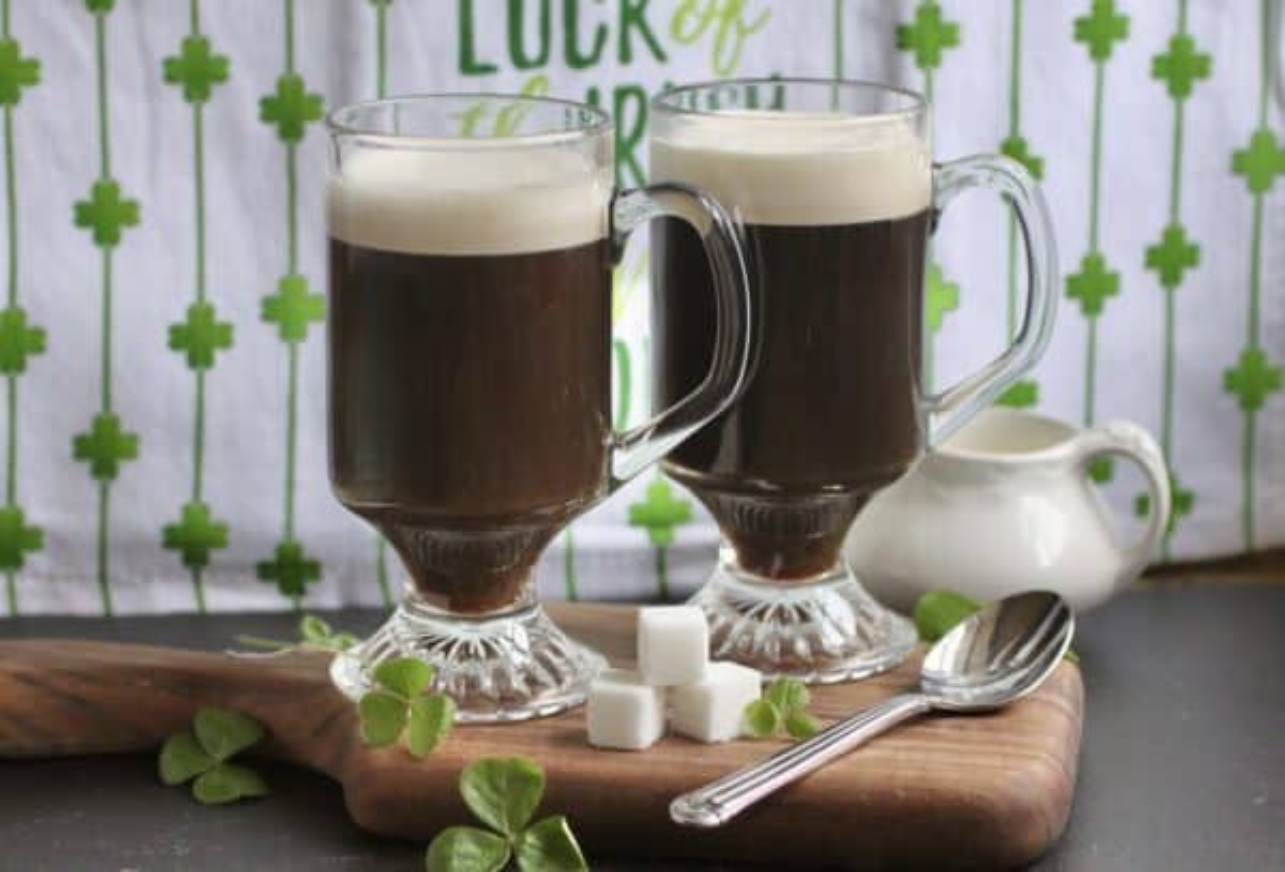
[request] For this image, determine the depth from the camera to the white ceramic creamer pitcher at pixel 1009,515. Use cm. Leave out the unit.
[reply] 93.2
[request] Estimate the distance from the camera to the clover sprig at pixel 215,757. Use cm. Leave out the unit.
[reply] 84.3
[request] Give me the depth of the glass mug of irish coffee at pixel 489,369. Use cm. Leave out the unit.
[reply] 81.1
